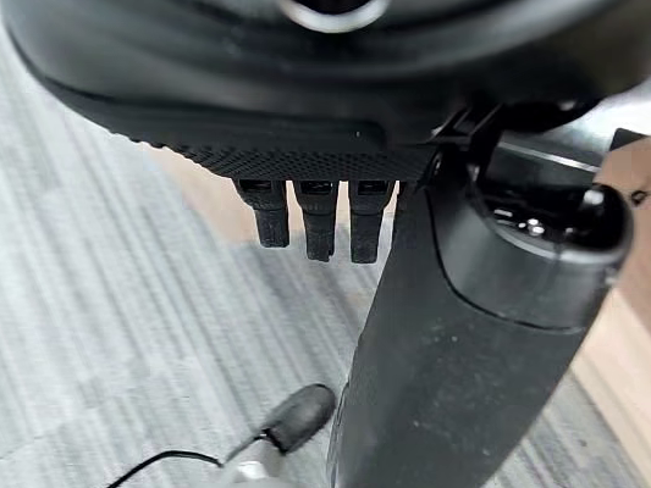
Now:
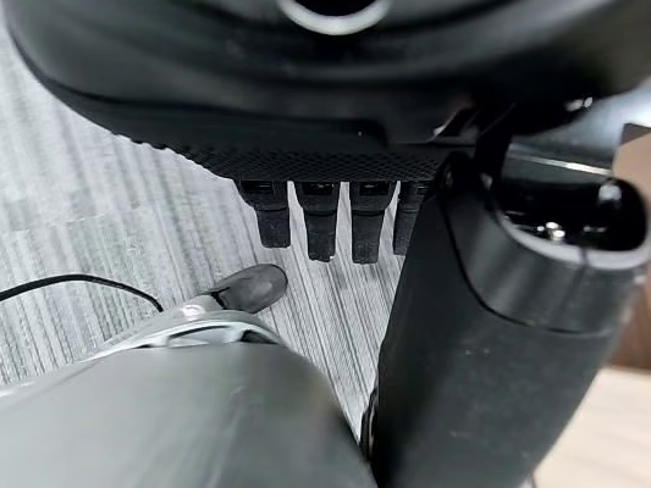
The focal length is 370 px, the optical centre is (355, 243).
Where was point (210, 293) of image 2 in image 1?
[263, 432]
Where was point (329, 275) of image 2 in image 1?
hidden
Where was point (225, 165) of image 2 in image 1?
on the gripper
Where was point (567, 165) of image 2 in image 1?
moved
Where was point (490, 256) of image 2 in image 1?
moved
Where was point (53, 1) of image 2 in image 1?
on the gripper
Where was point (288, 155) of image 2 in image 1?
on the gripper
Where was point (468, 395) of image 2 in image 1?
on the gripper
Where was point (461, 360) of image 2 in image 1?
on the gripper
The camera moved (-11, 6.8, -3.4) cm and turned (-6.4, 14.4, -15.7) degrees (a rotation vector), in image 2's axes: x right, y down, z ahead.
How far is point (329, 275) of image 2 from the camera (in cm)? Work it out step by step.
Same point in image 1: hidden, so can't triangulate
Depth ~ 56.6 cm
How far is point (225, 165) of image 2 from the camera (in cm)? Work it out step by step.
Same point in image 1: it moves with the camera, so can't triangulate
Depth ~ 8.8 cm
